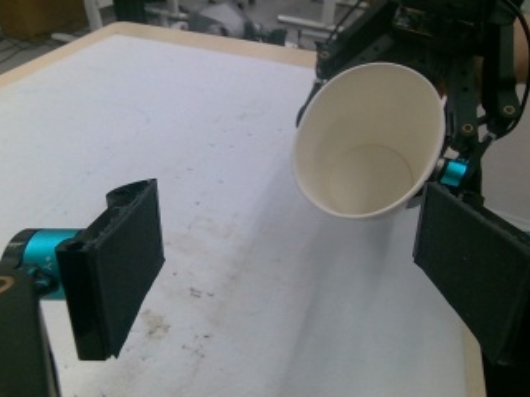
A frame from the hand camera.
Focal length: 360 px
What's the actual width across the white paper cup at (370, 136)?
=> Edge to edge, the white paper cup at (370, 136) spans 6.6cm.
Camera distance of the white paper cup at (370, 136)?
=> In camera coordinates, the white paper cup at (370, 136) has a depth of 18.6cm.
